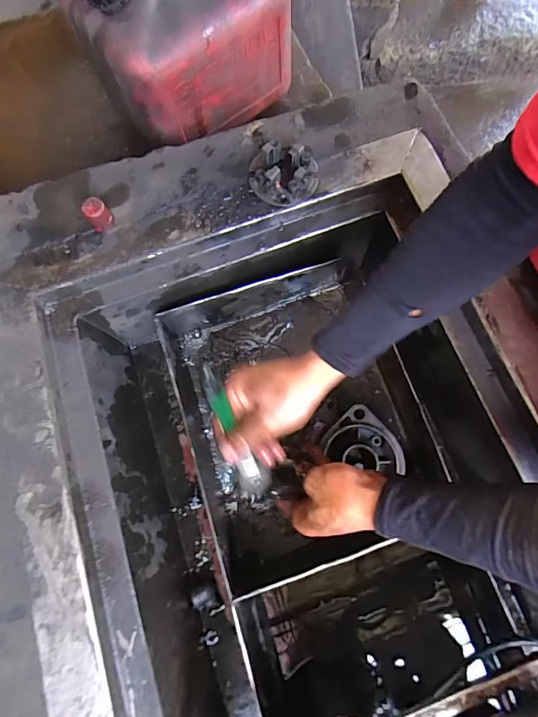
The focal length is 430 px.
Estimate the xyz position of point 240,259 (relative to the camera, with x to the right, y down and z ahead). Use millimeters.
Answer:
(-33, -121, 490)

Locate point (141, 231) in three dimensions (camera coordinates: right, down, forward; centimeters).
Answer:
(-14.3, -14.8, 46.8)

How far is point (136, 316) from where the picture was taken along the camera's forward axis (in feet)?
1.834

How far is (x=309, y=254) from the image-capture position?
55.3cm

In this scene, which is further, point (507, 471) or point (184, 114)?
point (184, 114)

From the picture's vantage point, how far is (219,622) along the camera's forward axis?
597mm

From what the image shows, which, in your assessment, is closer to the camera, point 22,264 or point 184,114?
point 22,264

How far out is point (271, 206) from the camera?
1.532ft

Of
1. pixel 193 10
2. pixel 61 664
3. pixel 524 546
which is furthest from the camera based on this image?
pixel 193 10

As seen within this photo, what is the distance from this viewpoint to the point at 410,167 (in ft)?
1.544

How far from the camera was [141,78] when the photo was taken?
44.3 cm

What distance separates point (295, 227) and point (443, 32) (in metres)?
1.609

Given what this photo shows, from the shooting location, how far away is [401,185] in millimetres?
484

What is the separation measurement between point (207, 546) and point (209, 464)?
0.337 ft

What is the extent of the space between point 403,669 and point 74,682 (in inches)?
22.36

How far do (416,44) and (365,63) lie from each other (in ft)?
0.680

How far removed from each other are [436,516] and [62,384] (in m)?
0.386

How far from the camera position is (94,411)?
1.531 feet

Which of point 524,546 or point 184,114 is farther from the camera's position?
point 184,114

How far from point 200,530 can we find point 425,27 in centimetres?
185.1

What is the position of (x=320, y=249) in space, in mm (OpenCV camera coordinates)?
(68, -149, 545)

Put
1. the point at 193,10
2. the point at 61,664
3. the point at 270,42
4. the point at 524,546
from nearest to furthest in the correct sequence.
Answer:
the point at 524,546, the point at 61,664, the point at 193,10, the point at 270,42

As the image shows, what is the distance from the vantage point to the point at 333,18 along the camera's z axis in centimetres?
110.4
